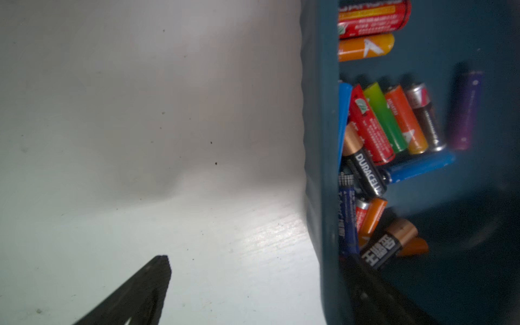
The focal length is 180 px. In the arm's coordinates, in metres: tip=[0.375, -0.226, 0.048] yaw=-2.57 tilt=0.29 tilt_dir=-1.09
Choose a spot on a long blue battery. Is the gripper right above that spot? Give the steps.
Long blue battery: at (347, 230)
Where the gripper would land: (256, 224)
Error right in the picture ~ 0.055 m
Error up in the picture ~ 0.006 m, ignoring height (the point only appears below the landing spot because of the viewpoint)
Picture right, in the arm's axes = (cos(yaw), sin(yaw)) = (cos(-2.57), sin(-2.57)) = (-0.841, -0.541)
Picture up, in the arm's axes = (-sin(yaw), cos(yaw)) = (0.541, -0.841)
Move = error right * picture right + error up * picture up = 0.055 * (-0.841, -0.541) + 0.006 * (0.541, -0.841) = (-0.043, -0.035) m
New position = tip + move = (0.375, -0.226) + (-0.043, -0.035) = (0.332, -0.261) m
Length of the move = sqrt((-0.043)**2 + (-0.035)**2) = 0.055 m
Lined up (within 0.02 m)? 0.055 >= 0.02, so no
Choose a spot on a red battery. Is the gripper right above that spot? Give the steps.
Red battery: at (361, 116)
Where the gripper would land: (256, 224)
Error right in the picture ~ 0.061 m
Error up in the picture ~ 0.070 m
Picture right, in the arm's axes = (cos(yaw), sin(yaw)) = (cos(-2.57), sin(-2.57)) = (-0.841, -0.541)
Picture up, in the arm's axes = (-sin(yaw), cos(yaw)) = (0.541, -0.841)
Move = error right * picture right + error up * picture up = 0.061 * (-0.841, -0.541) + 0.070 * (0.541, -0.841) = (-0.013, -0.092) m
New position = tip + move = (0.375, -0.226) + (-0.013, -0.092) = (0.362, -0.318) m
Length of the move = sqrt((-0.013)**2 + (-0.092)**2) = 0.093 m
Lined up (within 0.02 m)? 0.093 >= 0.02, so no
